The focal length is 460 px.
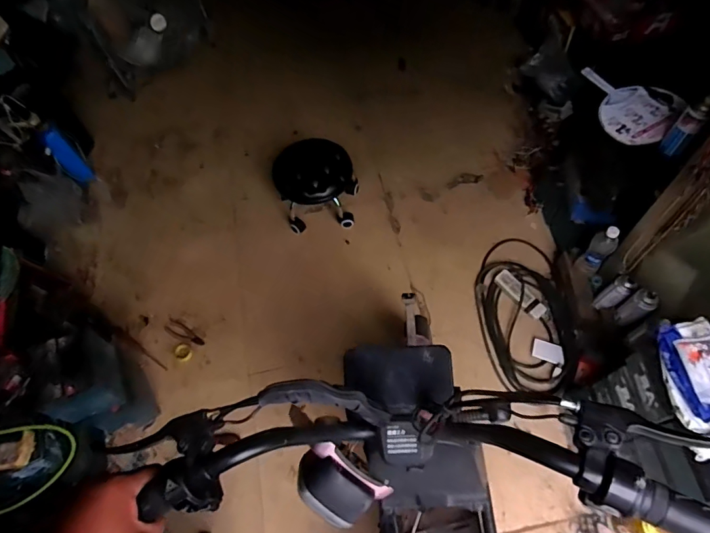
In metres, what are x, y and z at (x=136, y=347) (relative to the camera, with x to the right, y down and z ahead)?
(-0.717, 0.266, 1.515)

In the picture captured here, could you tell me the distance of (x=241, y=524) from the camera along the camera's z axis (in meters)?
1.303

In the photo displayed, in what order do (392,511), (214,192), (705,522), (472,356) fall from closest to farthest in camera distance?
1. (705,522)
2. (392,511)
3. (472,356)
4. (214,192)

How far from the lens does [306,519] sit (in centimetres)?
131.4

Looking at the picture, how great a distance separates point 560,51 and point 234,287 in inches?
65.98

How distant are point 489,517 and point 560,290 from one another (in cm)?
83.2

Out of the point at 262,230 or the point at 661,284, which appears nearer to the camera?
the point at 661,284

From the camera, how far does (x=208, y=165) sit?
78.46 inches

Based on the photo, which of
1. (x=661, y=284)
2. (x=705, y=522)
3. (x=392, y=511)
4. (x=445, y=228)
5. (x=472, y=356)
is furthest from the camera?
(x=445, y=228)

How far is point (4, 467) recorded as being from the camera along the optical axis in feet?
3.537

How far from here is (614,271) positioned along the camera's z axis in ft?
4.637

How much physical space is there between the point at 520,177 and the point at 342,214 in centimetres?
75.1

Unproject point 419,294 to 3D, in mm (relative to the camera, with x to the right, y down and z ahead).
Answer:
(223, 96, 1588)

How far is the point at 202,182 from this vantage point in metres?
1.994

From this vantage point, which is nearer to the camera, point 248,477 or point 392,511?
point 392,511

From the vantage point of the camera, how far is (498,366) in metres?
1.455

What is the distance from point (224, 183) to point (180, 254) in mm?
489

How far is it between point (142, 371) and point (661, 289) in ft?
5.080

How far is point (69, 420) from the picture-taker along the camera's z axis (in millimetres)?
1224

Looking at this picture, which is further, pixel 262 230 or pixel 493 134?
pixel 493 134

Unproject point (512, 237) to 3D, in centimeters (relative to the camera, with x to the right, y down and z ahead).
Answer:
(59.0, -10.7, 173.1)

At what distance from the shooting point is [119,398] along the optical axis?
1299 millimetres

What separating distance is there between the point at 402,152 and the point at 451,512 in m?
1.381
